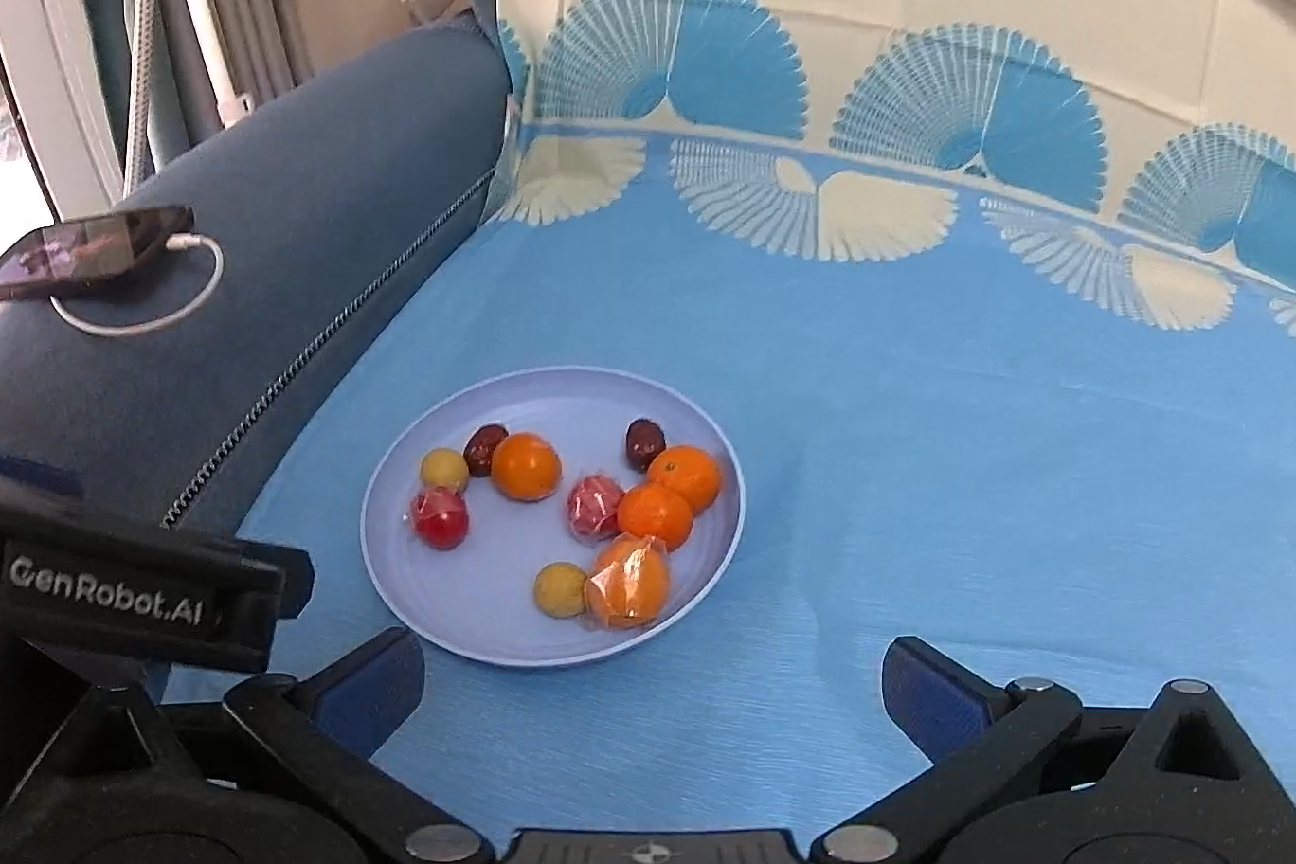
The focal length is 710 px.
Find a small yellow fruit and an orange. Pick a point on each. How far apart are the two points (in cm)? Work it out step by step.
Small yellow fruit: pixel (441, 467), depth: about 38.3 cm
Orange: pixel (526, 467), depth: about 37.3 cm
Gap across the image: about 5.0 cm
Depth gap = 38.3 - 37.3 = 1.0 cm
Straight-line distance = sqrt(gap across the image^2 + depth gap^2) = sqrt(5.0^2 + 1.0^2) = 5.1 cm
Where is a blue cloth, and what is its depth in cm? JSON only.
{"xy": [1020, 476], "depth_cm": 38.8}
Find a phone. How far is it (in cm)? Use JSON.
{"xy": [68, 258], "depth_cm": 29.6}
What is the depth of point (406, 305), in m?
0.509
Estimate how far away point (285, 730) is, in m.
0.075
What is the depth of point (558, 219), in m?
0.620
